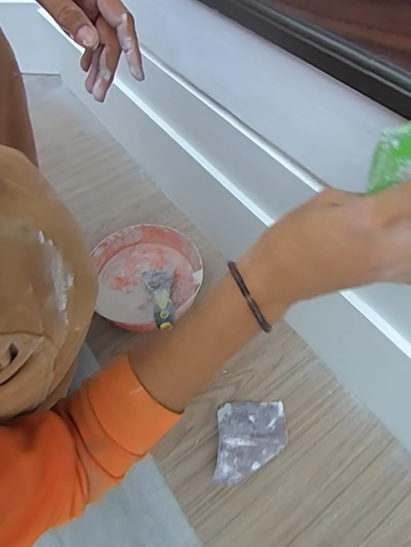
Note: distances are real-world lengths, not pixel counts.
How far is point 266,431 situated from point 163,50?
565 millimetres

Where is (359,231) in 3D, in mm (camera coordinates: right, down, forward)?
(94, -26, 220)

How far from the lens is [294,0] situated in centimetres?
30.2

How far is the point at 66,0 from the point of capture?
281mm

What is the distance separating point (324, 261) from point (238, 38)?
272mm

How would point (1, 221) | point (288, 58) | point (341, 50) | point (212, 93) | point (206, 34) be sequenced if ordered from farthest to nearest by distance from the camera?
1. point (212, 93)
2. point (206, 34)
3. point (288, 58)
4. point (341, 50)
5. point (1, 221)

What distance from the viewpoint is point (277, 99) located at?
0.37m

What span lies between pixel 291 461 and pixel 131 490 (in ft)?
0.76

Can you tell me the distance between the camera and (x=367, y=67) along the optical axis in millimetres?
276

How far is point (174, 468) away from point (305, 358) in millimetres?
266

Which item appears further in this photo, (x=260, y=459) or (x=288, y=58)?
(x=260, y=459)

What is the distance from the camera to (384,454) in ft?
1.68

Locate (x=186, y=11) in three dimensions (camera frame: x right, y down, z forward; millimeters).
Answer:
(-22, -310, 417)

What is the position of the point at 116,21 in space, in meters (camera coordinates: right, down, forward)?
(-0.076, -0.215, 0.300)

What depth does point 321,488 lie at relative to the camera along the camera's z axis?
0.49 m

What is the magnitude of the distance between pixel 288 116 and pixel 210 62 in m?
0.14

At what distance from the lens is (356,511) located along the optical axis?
481 millimetres

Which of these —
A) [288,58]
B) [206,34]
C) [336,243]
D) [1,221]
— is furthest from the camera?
[206,34]

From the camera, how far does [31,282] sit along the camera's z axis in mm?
183

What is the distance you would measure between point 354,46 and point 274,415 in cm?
46.1

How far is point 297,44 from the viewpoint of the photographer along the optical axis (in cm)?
30.9

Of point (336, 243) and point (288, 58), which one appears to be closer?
point (336, 243)

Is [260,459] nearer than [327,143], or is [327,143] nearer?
[327,143]
